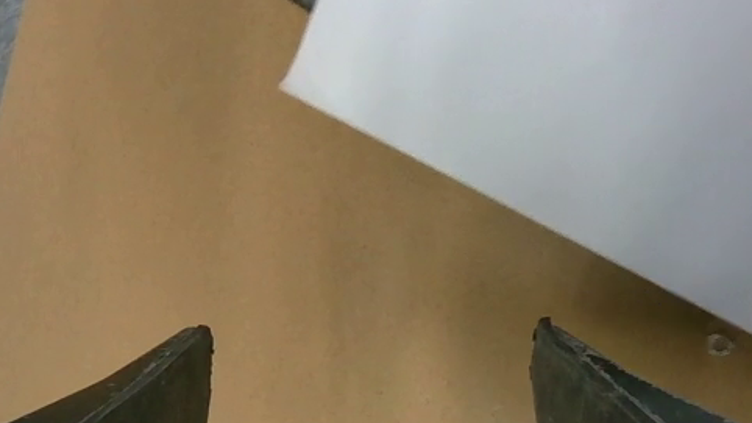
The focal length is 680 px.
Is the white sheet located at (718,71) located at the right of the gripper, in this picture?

Yes.

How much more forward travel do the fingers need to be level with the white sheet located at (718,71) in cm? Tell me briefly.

2.7 cm forward.

